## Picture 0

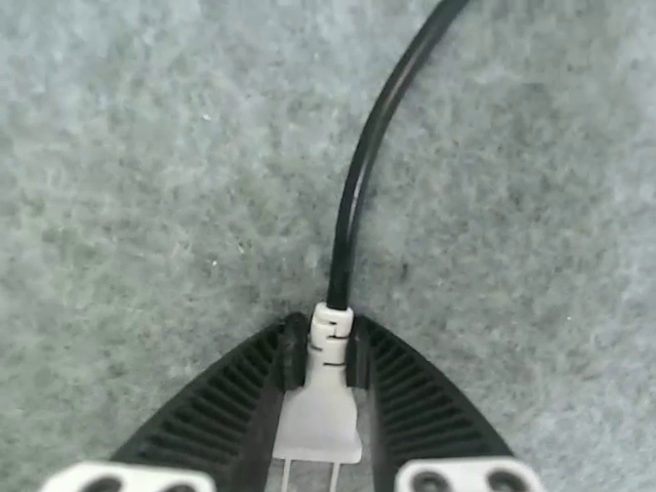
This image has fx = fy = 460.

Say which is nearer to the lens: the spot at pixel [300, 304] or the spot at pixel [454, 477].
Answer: the spot at pixel [454, 477]
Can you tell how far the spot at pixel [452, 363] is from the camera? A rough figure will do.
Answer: 132 millimeters
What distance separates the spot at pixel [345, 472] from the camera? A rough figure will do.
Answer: 133 millimeters
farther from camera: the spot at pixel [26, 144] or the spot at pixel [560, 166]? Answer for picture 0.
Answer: the spot at pixel [560, 166]
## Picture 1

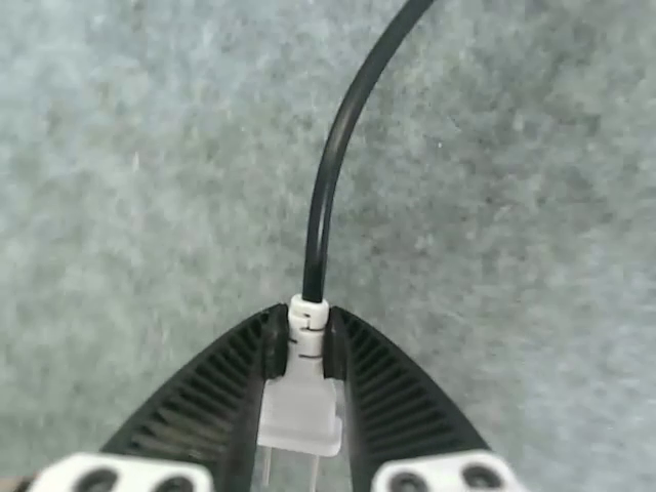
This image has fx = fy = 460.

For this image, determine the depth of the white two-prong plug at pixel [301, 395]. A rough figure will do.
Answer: 124 millimeters
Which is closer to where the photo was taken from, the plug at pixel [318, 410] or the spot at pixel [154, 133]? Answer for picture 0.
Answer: the spot at pixel [154, 133]
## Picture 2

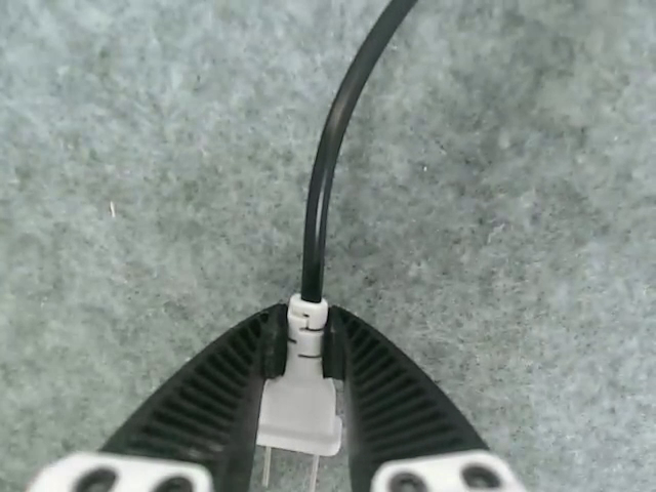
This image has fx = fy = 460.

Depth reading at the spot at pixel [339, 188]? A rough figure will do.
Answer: 128 millimeters
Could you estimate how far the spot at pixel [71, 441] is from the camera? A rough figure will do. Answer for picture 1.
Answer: 145 millimeters
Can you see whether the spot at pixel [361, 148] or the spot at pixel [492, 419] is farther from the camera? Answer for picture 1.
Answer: the spot at pixel [492, 419]
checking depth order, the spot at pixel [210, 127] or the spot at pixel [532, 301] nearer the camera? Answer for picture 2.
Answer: the spot at pixel [210, 127]
